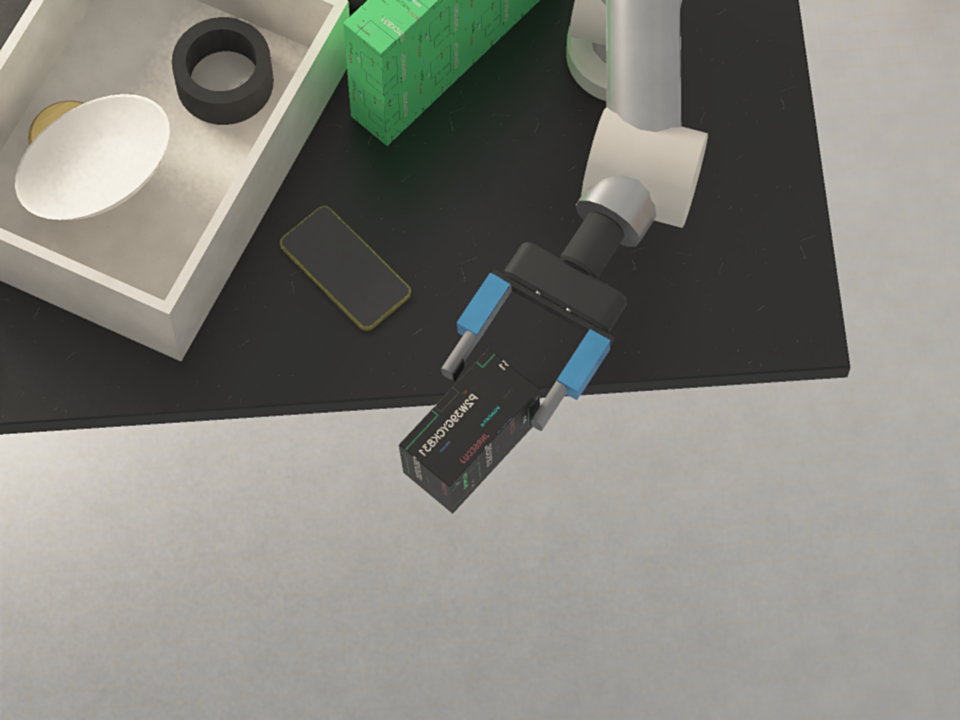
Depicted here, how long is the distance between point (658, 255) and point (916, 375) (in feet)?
3.155

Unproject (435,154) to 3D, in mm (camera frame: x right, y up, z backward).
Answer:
(-48, 221, -2846)

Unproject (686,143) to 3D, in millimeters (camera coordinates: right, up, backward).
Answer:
(198, 208, -2540)

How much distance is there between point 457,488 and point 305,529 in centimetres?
113.9

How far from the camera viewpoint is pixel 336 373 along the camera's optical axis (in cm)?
274.5

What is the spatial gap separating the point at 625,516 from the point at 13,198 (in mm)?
1095

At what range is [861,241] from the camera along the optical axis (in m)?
3.737

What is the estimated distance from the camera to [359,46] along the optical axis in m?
2.695

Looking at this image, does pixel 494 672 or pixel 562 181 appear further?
pixel 494 672

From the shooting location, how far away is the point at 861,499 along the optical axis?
358.5cm

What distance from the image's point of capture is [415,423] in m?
3.626

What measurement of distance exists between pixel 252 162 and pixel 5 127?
30.3 cm

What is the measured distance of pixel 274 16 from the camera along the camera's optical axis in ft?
9.400

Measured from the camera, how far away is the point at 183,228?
2806 millimetres

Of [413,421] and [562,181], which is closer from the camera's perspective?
[562,181]

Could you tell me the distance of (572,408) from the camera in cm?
363.6
